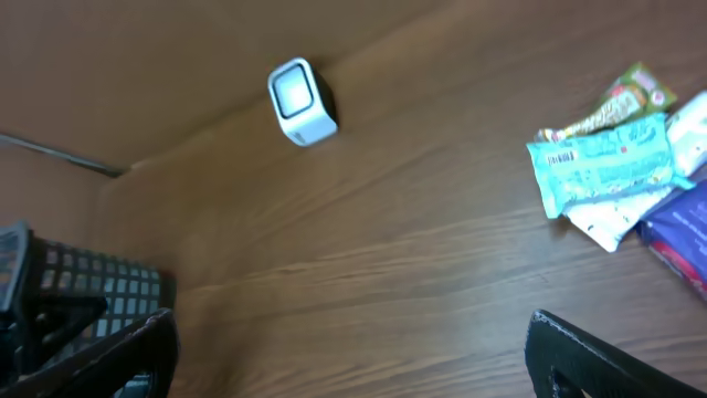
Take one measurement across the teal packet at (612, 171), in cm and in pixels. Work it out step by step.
Actual size ≈ 7.0 cm
Edge pixels: (603, 131), (618, 197)
Size in the image = √((618 − 603)² + (197 − 131)²) = 68 px
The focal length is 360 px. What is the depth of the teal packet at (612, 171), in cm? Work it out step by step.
Distance = focal length × actual size ÷ size in the image = 360 × 7.0 ÷ 68 = 37.1 cm
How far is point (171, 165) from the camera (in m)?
0.890
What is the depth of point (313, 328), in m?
0.552
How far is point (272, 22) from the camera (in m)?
0.613
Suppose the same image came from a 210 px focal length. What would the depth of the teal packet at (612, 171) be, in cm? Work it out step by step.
Distance = focal length × actual size ÷ size in the image = 210 × 7.0 ÷ 68 = 21.6 cm
